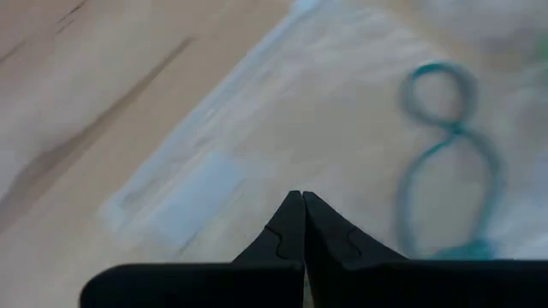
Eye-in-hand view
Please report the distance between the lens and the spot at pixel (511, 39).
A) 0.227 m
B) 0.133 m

B

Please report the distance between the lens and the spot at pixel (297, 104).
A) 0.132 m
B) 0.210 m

A

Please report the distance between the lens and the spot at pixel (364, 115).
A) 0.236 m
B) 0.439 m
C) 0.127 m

C

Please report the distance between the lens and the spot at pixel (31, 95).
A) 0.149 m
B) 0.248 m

A

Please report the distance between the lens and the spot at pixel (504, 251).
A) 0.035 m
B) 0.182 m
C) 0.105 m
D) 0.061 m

C

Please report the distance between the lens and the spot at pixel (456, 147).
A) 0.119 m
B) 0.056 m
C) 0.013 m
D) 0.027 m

A

